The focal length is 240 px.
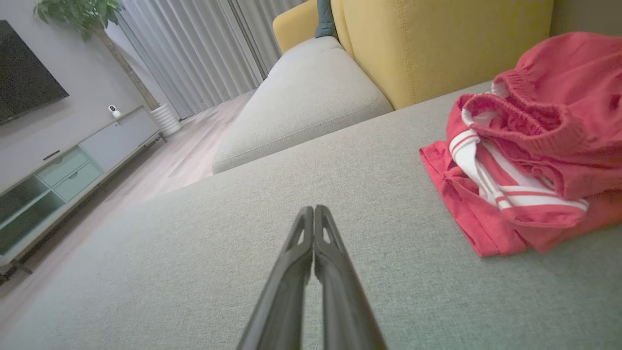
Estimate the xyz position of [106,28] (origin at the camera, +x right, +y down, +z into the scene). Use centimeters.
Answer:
(-240.5, -193.9, 266.0)

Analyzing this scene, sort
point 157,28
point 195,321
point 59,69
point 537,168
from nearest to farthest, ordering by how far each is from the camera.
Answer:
point 537,168, point 195,321, point 59,69, point 157,28

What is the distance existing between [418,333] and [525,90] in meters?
0.213

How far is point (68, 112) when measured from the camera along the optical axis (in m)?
2.272

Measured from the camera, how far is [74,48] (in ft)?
8.047

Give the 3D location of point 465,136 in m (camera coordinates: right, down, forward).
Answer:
(0.144, -0.054, 0.221)

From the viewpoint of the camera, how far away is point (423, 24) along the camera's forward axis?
0.447 meters

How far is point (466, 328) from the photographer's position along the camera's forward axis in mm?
155

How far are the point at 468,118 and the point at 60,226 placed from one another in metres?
2.982

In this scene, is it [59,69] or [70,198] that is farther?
[59,69]

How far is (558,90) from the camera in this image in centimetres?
19.1

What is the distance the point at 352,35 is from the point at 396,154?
115.5 centimetres

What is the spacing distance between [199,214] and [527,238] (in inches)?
15.80

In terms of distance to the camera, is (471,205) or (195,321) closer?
(471,205)

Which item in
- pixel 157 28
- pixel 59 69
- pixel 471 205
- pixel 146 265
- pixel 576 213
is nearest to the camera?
pixel 576 213

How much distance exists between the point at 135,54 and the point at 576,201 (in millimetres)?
4618

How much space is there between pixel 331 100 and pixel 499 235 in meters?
0.582

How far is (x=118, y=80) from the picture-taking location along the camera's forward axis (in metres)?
2.908

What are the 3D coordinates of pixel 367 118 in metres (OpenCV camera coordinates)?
(0.145, -0.196, 0.620)

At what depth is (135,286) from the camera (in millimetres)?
314

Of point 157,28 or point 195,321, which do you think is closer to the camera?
point 195,321

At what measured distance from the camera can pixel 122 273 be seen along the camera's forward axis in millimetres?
349

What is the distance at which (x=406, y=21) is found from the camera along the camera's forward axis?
456 mm
